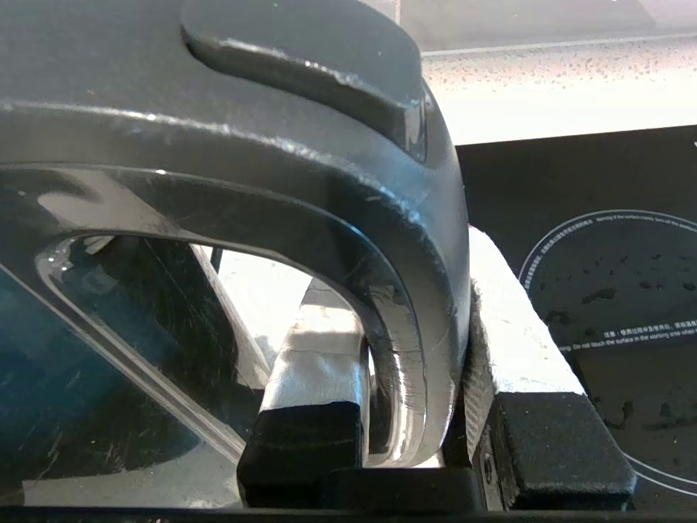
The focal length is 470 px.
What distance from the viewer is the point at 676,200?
1.170 feet

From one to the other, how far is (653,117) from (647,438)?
0.298 meters

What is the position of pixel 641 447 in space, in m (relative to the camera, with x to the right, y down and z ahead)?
(0.162, 0.103, 0.252)

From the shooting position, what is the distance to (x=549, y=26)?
35.3cm

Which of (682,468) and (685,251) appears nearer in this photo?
(682,468)

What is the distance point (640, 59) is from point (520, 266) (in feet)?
0.742

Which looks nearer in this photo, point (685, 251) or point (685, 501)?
point (685, 501)

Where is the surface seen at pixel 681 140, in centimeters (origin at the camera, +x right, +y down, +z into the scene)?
(28.7, -10.4, 39.5)

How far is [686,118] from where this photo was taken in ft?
1.358

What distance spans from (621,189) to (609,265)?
8.0 cm

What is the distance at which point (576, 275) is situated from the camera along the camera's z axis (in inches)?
12.57

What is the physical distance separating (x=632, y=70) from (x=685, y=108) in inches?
2.79

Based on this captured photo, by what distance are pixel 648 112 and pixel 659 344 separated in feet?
0.779

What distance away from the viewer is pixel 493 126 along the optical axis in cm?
39.8

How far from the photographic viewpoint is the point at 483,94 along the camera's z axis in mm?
391

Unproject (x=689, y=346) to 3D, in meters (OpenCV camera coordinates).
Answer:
(0.215, 0.053, 0.286)

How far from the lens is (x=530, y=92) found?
0.396 metres

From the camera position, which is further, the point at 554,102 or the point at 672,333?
the point at 554,102

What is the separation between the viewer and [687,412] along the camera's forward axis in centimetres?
26.3

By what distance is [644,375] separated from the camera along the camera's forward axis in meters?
0.277

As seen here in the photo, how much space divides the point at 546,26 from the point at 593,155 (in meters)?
0.110
